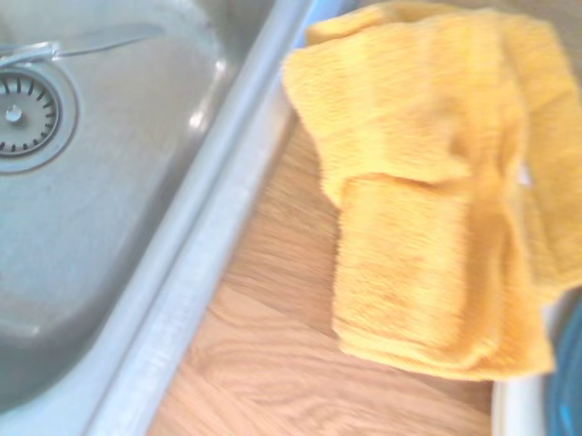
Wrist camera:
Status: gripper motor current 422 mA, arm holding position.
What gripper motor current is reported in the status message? The reported gripper motor current is 422 mA.
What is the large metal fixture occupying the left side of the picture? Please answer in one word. Sink
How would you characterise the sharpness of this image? The image is noticeably blurry.
How far is the crumpled yellow cloth at (436, 201) from where the picture was taken? No need to be exact. Spell it out. Two hundred eighty-nine millimetres.
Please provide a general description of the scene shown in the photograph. A yellow-orange towel lies folded and somewhat crumpled on a wood-patterned countertop beside a stainless steel sink. The sink contains a drain strainer and what appears to be a metal utensil near its upper left corner. A blue object with a white item beside it is partly visible at the lower right edge.
Work out how far the crumpled yellow cloth at (436, 201) is from the spot at (183, 140). No need to be exact. Spell it out. Two hundred five millimetres.
